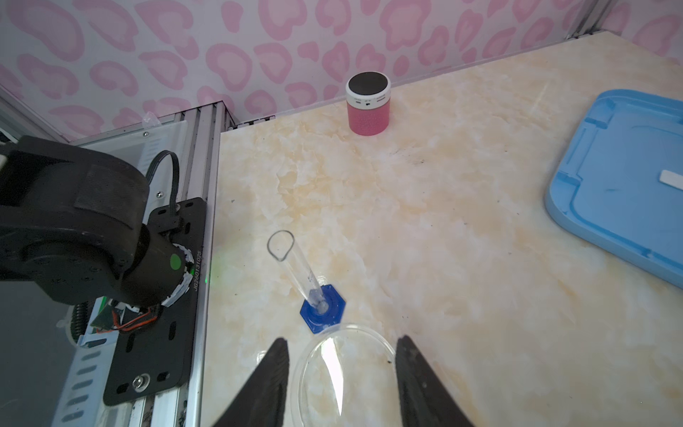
(1) If both were the same real size, which would look bigger in the photo: the tiny blue-based cylinder seen at (321, 309) or the black lid seen at (369, 84)?
A) the black lid
B) the tiny blue-based cylinder
Solution: B)
(2) If I tell someone to run a cable straight from the camera to one object, which needs more cable, the black lid seen at (369, 84) or the tiny blue-based cylinder seen at (321, 309)?
A) the black lid
B) the tiny blue-based cylinder
Solution: A)
(3) Scanning the photo bottom row first and moving up, which gets encountered later, the black lid seen at (369, 84) or the tiny blue-based cylinder seen at (321, 309)?
A) the black lid
B) the tiny blue-based cylinder
Solution: A)
